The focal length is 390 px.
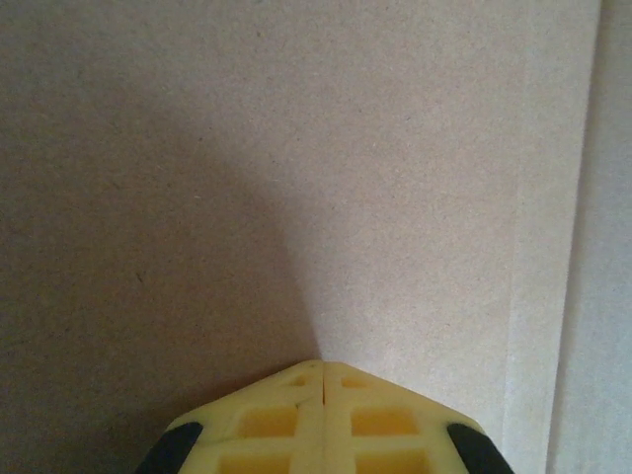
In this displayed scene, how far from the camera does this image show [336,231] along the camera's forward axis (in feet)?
0.30

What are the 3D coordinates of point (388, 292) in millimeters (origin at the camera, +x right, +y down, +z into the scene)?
(20, 15, 107)

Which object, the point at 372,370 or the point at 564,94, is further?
the point at 564,94

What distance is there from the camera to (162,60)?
0.06 m

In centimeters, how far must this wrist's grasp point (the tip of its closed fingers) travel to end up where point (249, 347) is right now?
2.2

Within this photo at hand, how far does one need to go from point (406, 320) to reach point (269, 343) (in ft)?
0.15

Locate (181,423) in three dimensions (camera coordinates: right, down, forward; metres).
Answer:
(-0.022, 0.031, 0.064)

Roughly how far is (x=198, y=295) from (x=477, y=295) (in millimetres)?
99

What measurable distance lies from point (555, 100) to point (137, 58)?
0.14 metres

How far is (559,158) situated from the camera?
15.2cm

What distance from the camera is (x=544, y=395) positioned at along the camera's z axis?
18.7cm

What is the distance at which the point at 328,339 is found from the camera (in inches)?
3.85

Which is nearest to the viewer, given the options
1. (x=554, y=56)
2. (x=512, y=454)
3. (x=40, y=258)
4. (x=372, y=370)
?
(x=40, y=258)

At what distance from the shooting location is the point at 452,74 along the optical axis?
108mm

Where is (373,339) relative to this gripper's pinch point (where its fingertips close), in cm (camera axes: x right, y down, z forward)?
(1.5, -0.7, 1.4)

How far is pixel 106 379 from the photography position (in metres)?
0.07

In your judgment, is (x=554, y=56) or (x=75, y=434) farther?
(x=554, y=56)

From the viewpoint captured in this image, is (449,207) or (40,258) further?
(449,207)

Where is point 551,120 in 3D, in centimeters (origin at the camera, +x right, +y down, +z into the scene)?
(8.8, -4.4, 14.3)

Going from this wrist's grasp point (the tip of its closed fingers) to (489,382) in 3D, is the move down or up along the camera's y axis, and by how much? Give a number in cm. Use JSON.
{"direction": "down", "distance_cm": 2.2}

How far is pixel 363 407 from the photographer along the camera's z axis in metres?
0.07

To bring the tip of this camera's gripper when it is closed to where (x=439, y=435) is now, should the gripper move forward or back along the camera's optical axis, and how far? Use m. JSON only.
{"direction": "back", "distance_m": 0.033}

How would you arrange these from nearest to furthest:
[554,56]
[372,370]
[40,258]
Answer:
[40,258]
[372,370]
[554,56]

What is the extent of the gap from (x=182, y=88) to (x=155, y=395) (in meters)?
0.06

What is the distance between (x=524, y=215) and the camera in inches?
5.67

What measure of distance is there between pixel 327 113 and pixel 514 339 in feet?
0.41
